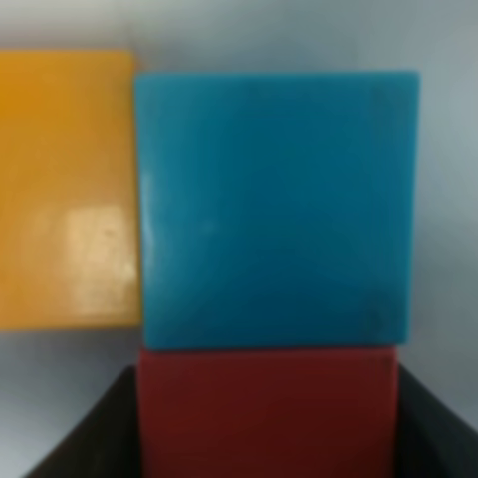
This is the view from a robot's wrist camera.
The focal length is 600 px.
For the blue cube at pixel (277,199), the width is 0.044 meters.
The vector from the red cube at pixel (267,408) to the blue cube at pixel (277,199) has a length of 0.035 meters.
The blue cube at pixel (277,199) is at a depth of 0.097 meters.
